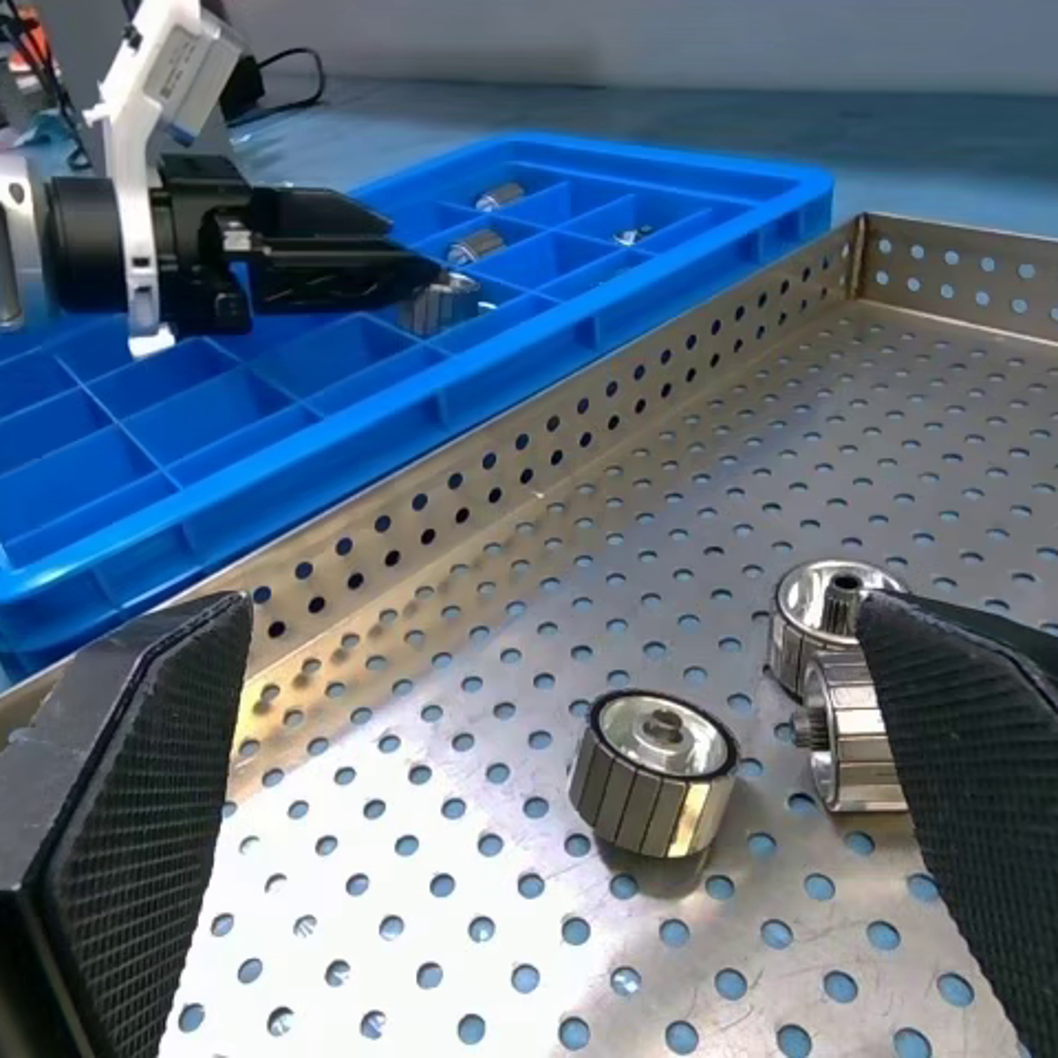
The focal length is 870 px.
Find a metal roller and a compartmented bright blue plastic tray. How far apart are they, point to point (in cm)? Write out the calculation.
Metal roller: pixel (653, 770), depth ≈ 17.9 cm
Compartmented bright blue plastic tray: pixel (84, 479), depth ≈ 33.5 cm
Difference across the image ≈ 19.7 cm
Depth difference = 33.5 − 17.9 = 15.6 cm
Total distance = √(difference across the image² + depth difference²) = √(19.7² + 15.6²) = 25.1 cm
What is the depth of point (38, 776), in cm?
6.2
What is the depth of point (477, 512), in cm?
29.9
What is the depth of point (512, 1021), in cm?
17.6
